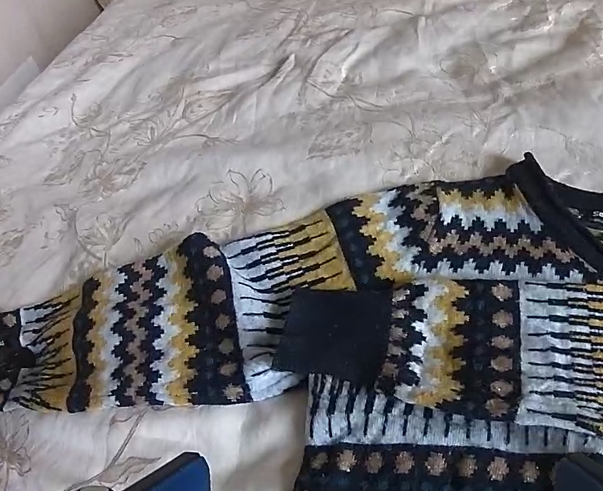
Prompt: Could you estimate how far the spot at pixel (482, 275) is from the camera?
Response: 13.2 inches

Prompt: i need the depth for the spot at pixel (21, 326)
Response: 16.3 inches

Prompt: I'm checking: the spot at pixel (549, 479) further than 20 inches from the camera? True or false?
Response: False

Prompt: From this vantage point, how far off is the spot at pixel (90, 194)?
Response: 20.3 inches

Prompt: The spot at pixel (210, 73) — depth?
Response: 23.7 inches

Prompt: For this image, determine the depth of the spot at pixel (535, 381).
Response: 10.4 inches

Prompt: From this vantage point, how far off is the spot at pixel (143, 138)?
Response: 21.7 inches

